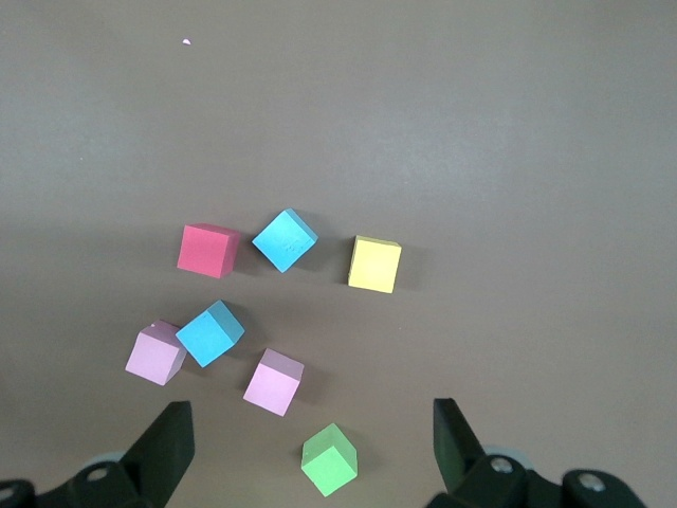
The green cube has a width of 0.083 meters.
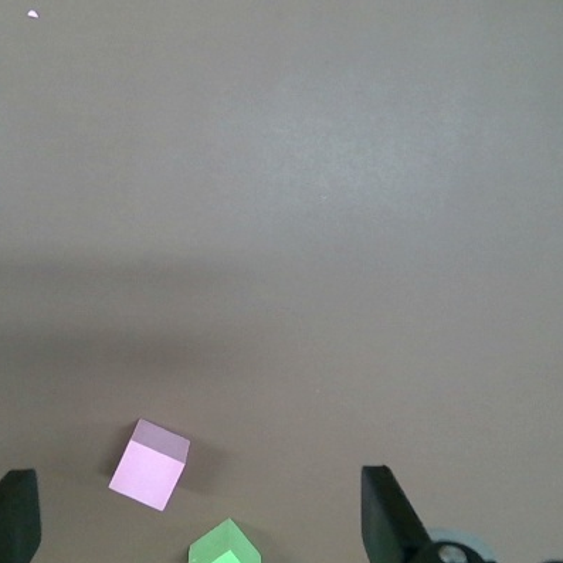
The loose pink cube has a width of 0.064 meters.
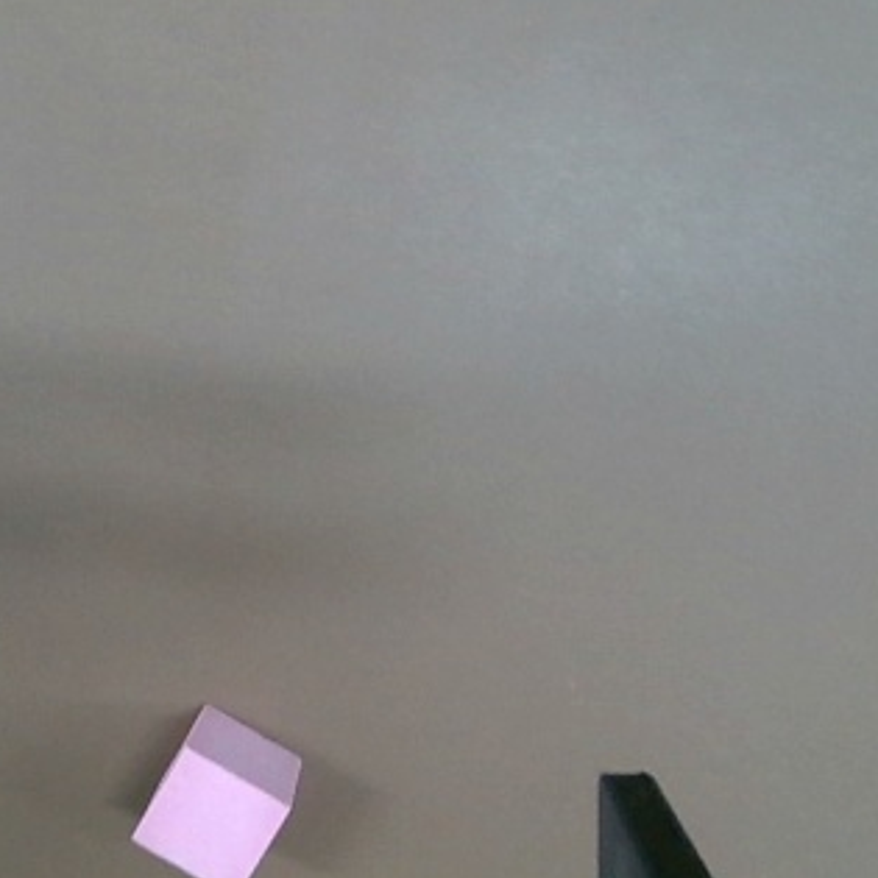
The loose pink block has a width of 0.065 meters.
